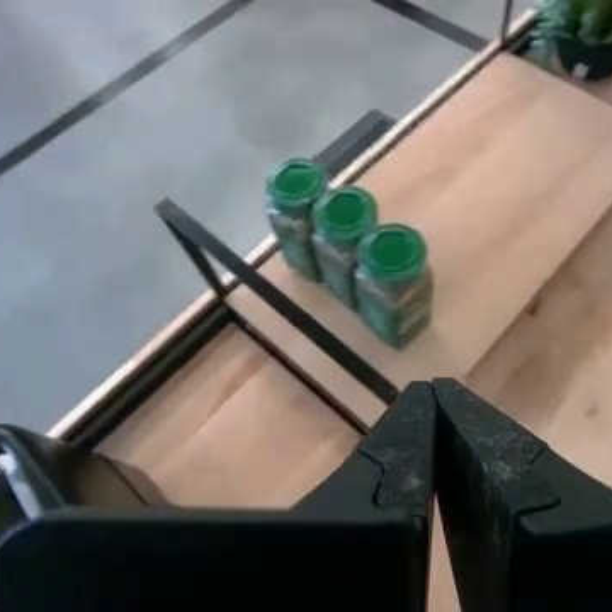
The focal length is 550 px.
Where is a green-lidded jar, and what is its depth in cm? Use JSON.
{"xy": [395, 286], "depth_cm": 34.7}
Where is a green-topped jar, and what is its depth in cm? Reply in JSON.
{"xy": [296, 181], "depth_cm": 38.4}
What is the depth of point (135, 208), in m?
1.566
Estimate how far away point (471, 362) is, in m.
0.428
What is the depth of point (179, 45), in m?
1.882
